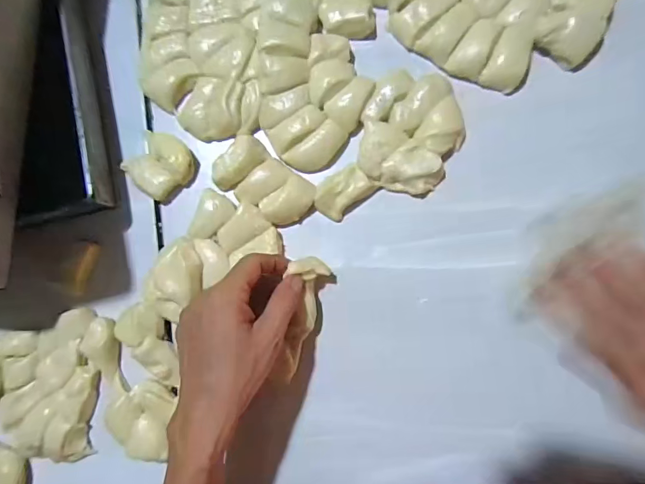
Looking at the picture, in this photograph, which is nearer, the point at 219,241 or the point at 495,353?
the point at 219,241

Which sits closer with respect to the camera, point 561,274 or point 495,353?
point 561,274

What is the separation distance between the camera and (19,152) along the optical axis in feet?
1.136

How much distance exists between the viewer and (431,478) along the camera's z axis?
0.407 m

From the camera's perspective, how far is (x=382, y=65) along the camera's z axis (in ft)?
1.263

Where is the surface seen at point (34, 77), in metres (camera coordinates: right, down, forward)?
(-0.259, -0.147, 0.365)

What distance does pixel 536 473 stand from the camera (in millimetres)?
354

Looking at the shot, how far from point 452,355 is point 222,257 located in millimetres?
257

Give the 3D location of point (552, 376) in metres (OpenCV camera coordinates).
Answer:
(0.209, 0.123, 0.397)

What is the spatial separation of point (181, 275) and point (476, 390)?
1.012 ft

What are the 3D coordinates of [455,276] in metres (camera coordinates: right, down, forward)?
(0.138, 0.037, 0.451)

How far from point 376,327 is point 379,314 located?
1.5 cm

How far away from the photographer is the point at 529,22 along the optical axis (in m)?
0.357

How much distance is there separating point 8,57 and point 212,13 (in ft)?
0.579

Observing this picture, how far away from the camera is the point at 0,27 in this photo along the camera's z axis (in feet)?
1.077

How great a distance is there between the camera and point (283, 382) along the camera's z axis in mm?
356

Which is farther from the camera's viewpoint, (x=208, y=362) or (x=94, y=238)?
(x=94, y=238)

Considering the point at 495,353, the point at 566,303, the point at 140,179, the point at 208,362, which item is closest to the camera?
the point at 208,362

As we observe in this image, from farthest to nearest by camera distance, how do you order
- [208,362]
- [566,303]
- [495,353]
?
[495,353] > [566,303] > [208,362]

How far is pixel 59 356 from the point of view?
1.235ft

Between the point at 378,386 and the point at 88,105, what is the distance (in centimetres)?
40.5

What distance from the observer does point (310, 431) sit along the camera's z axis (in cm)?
42.3

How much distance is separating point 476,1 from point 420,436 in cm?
40.1
